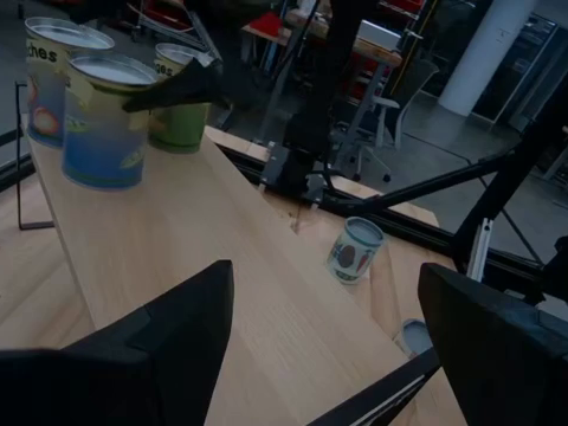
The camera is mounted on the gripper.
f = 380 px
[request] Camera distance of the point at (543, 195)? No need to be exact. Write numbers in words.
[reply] Four hundred fifty-five centimetres
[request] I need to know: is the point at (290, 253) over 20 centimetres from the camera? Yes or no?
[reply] Yes
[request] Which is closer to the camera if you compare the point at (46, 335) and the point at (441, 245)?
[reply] The point at (46, 335)
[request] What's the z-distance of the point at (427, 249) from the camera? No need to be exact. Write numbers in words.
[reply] Seventy-seven centimetres
